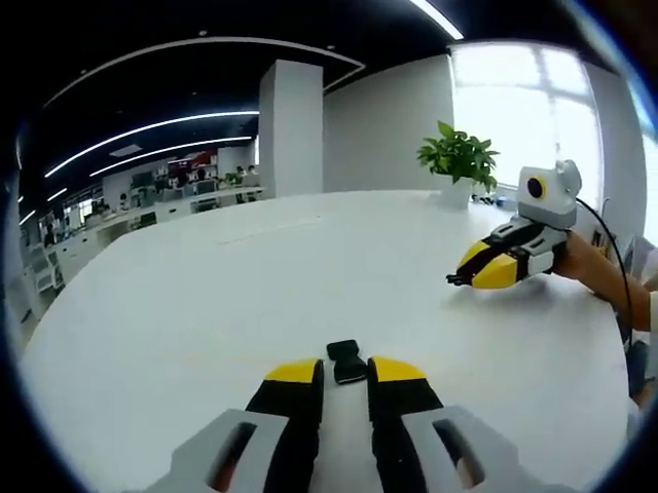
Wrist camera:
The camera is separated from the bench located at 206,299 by 19 cm.
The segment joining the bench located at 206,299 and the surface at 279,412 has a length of 18 cm.
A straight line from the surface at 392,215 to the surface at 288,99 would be 285 cm long.
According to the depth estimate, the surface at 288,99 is 234 cm from the camera.
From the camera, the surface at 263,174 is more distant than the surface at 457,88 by 122 cm.
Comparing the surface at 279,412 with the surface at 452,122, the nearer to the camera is the surface at 279,412.
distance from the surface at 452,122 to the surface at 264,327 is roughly 264 cm
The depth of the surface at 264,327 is 16 cm.
